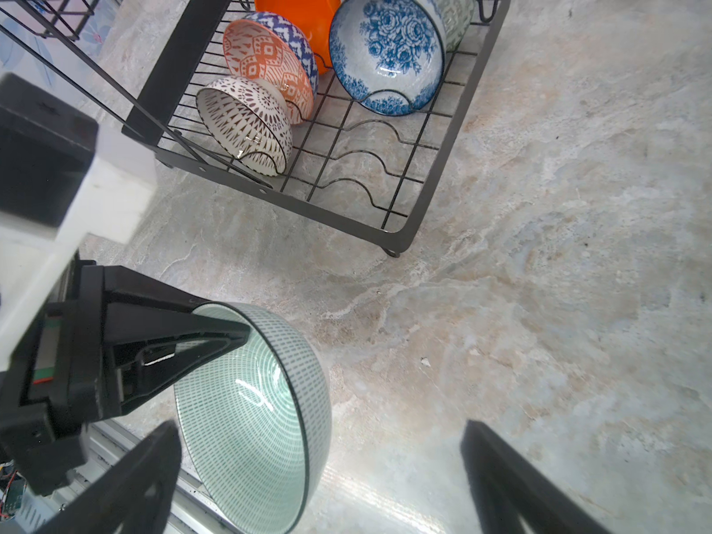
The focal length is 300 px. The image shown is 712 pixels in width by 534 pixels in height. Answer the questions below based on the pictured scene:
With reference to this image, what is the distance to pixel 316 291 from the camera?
32.8cm

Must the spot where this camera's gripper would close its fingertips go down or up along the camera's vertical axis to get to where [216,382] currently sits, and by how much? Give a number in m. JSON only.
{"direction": "down", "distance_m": 0.019}

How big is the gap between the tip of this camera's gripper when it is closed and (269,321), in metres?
0.063

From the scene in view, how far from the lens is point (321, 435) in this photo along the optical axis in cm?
13.4

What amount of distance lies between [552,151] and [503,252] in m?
0.104

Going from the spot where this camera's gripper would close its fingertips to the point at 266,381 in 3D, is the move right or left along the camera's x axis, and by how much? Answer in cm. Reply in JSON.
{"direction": "left", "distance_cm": 4.5}

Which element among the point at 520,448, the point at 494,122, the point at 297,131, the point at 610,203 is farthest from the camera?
the point at 297,131

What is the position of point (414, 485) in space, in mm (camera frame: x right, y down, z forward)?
(49, 177, 265)

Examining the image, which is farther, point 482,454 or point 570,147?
point 570,147

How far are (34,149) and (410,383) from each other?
286 mm

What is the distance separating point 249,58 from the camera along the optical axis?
0.350 metres

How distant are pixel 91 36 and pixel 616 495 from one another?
1.030 meters

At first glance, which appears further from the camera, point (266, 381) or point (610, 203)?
point (610, 203)

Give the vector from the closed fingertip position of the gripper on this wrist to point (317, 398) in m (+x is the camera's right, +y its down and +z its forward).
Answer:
(-0.006, 0.007, 0.044)

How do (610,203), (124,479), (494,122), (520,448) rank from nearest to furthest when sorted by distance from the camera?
(124,479)
(520,448)
(610,203)
(494,122)

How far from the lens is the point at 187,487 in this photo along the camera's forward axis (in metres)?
0.300

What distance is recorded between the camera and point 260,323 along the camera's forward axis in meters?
0.134

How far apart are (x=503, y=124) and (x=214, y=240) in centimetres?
35.7

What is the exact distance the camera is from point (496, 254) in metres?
0.296

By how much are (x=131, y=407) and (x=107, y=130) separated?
136 millimetres

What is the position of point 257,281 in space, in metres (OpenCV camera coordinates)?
(-0.121, 0.017, 0.348)

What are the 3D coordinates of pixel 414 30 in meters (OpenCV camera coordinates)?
(0.056, -0.220, 0.306)

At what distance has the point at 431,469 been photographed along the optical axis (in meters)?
0.265

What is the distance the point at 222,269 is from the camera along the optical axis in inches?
14.30

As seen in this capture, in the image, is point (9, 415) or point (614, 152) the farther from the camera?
point (614, 152)

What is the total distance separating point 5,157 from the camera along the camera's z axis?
72 millimetres
